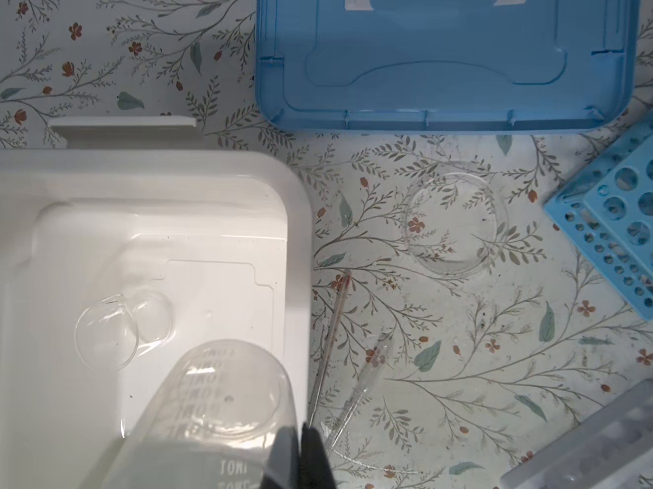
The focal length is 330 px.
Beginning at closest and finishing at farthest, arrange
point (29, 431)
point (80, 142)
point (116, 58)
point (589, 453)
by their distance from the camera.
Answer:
1. point (80, 142)
2. point (29, 431)
3. point (589, 453)
4. point (116, 58)

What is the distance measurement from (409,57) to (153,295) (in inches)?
13.45

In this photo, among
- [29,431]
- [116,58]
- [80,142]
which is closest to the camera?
[80,142]

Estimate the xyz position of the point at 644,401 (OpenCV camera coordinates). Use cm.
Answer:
(27.3, 12.8, 30.7)

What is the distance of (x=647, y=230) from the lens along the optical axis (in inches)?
10.64

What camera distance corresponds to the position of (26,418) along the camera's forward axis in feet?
0.761

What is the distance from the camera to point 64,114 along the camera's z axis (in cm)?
34.9

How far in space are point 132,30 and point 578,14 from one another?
43.4 centimetres

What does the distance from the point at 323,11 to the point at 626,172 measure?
0.952 ft

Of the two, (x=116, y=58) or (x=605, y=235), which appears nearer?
(x=605, y=235)

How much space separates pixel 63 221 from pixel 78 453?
0.656ft

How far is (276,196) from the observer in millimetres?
167

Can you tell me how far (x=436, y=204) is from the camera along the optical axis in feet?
1.087

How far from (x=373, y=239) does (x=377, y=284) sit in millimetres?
41

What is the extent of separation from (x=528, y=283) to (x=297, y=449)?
1.027 feet

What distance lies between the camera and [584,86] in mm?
324

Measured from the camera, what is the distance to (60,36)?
0.352 meters

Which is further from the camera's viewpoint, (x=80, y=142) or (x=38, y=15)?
(x=38, y=15)

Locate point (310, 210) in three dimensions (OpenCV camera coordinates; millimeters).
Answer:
(-9, -15, 163)

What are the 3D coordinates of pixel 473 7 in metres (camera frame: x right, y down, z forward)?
(0.136, -0.207, 0.331)

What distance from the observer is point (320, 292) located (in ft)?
1.090

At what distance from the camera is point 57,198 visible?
22.9cm
